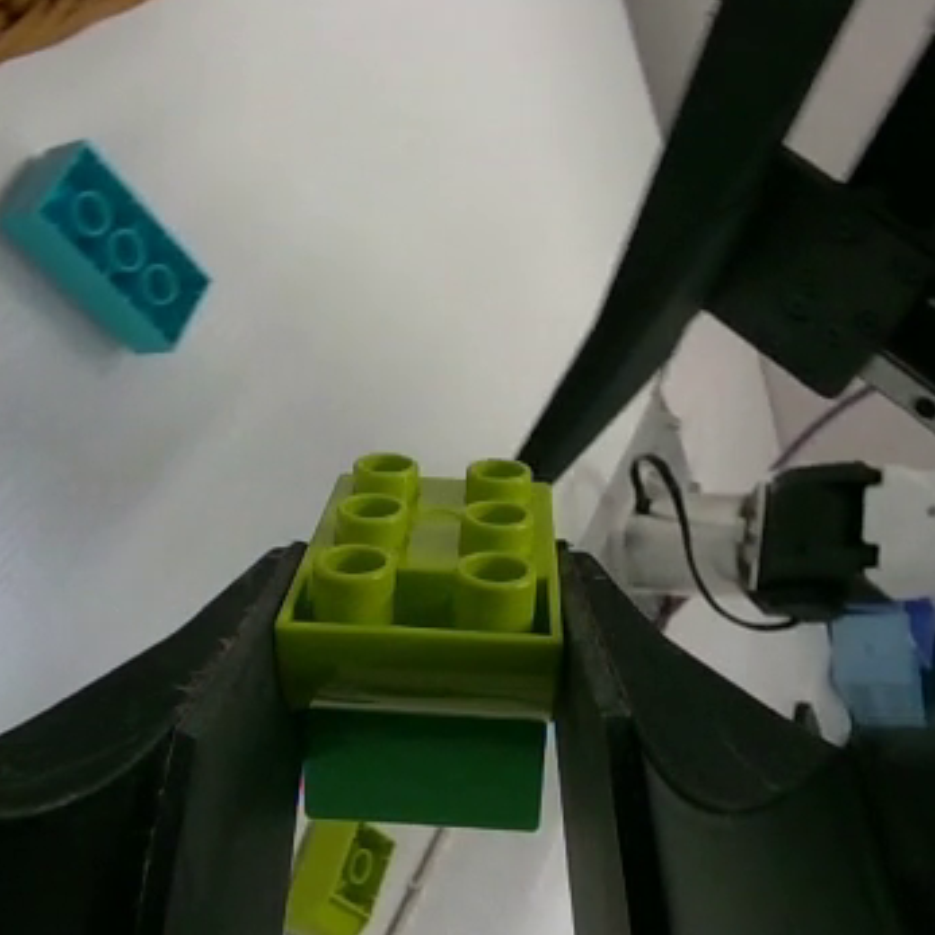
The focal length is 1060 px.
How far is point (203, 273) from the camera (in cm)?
35.7
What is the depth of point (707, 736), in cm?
8.1
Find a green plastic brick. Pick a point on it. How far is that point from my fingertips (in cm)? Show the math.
Where the fingertips would meet: pixel (428, 572), depth ~ 14.9 cm
Green plastic brick: pixel (408, 769), depth ~ 12.6 cm
Forward = object depth - fingertip depth = 12.6 - 14.9 = -2.3 cm
Right of the fingertips ~ -0.1 cm
Down from the fingertips ~ 2.1 cm
Distance = sqrt(forward**2 + right**2 + down**2) = sqrt((-2.3)**2 + (-0.1)**2 + 2.1**2) = 3.1 cm
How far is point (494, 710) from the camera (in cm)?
12.0
